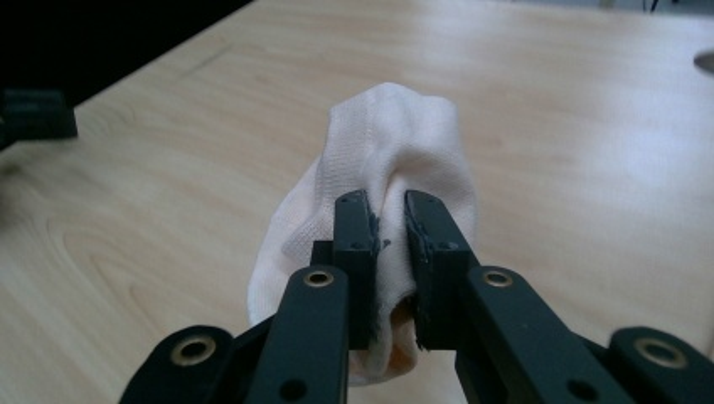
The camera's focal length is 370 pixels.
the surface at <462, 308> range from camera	2.9 inches
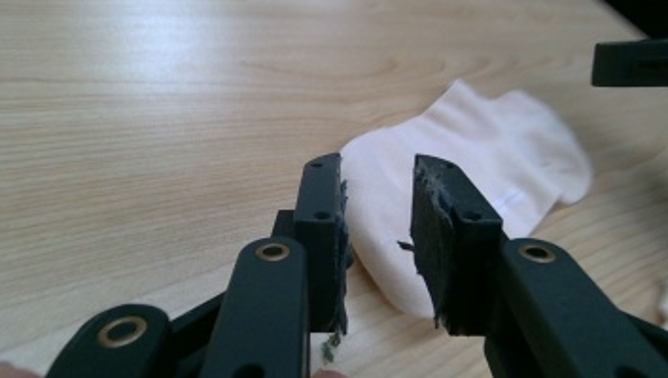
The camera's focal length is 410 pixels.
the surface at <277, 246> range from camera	2.9 inches
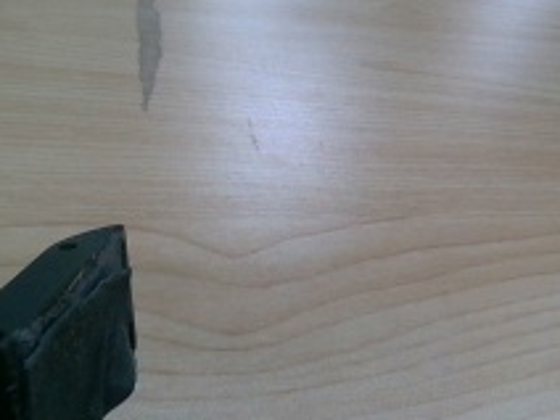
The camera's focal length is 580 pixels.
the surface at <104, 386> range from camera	3.3 inches
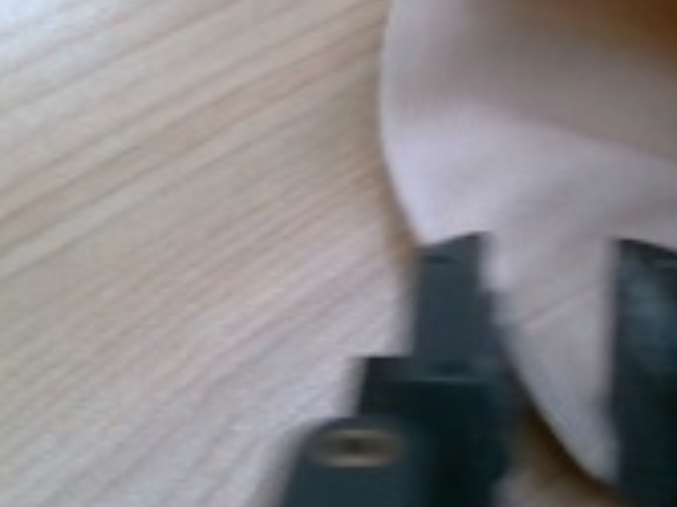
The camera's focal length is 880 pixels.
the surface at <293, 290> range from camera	4.6 inches
